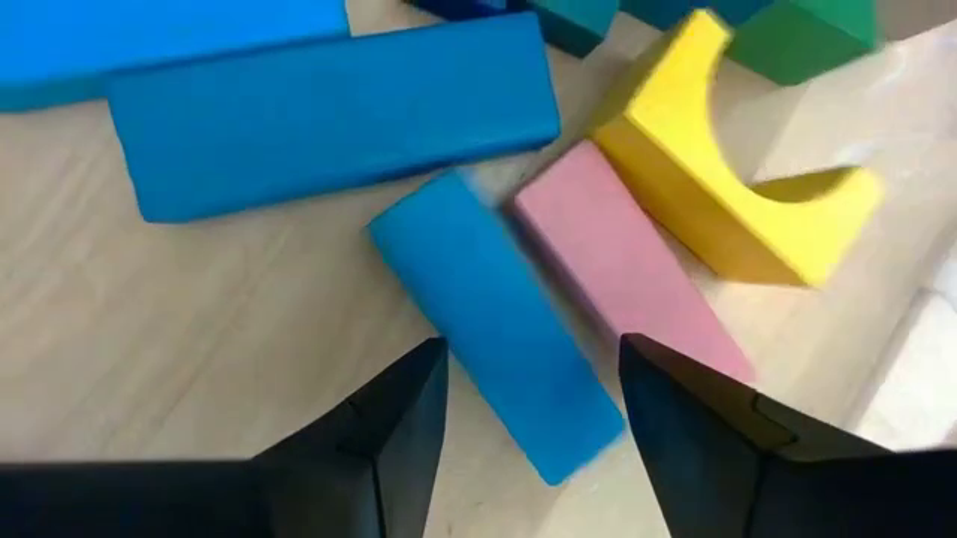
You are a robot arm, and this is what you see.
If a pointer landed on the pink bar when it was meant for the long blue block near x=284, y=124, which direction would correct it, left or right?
Left

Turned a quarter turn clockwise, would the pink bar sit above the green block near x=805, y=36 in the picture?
Yes

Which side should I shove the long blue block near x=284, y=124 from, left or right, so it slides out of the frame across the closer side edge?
Right

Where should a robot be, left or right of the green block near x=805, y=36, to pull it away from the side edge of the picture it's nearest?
Left

